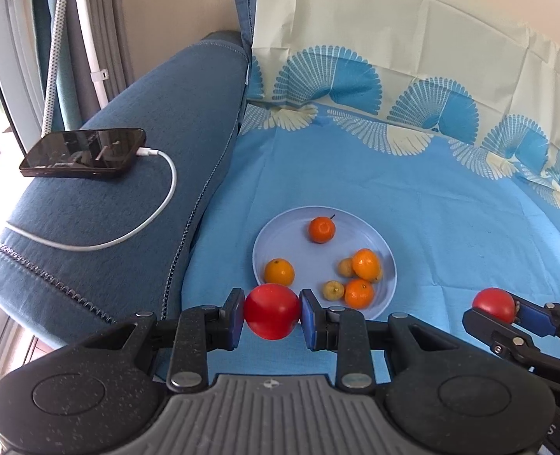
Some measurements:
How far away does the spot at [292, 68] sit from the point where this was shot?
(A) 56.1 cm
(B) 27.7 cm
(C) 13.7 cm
(A)
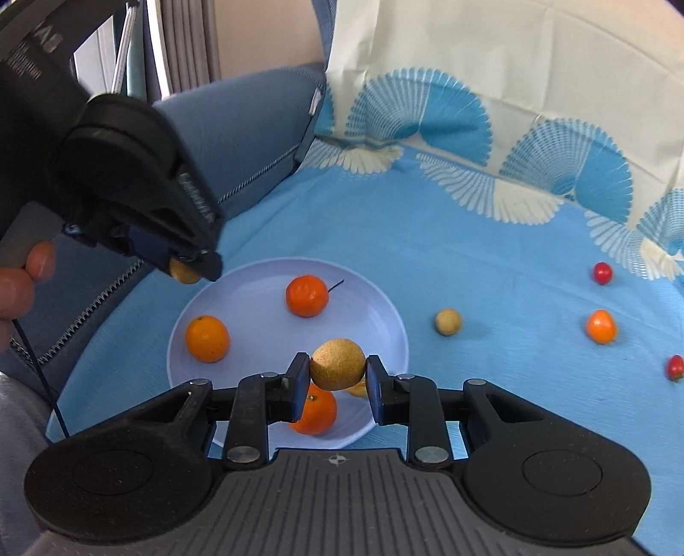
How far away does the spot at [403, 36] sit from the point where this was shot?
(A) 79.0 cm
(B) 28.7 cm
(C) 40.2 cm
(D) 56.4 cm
(C)
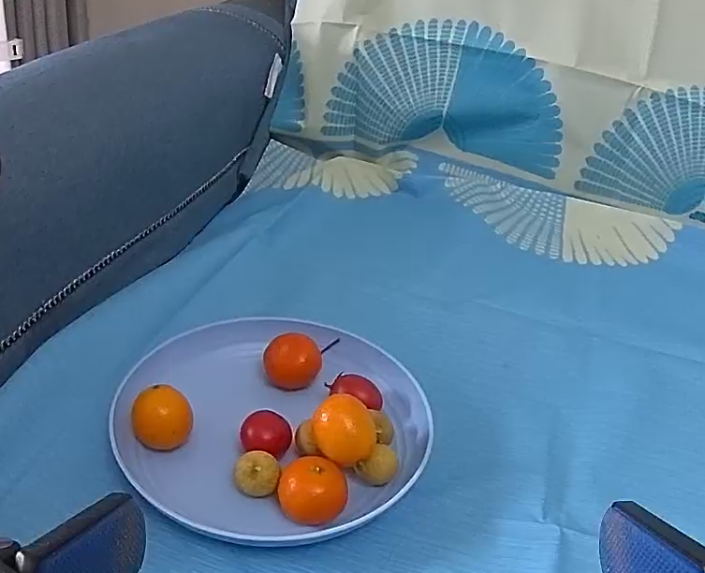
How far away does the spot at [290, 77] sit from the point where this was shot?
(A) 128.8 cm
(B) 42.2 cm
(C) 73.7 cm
(C)
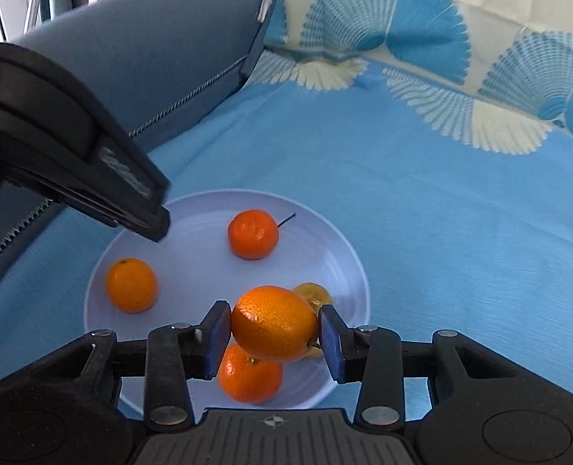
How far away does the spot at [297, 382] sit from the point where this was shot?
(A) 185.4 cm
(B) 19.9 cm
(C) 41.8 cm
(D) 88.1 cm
(B)
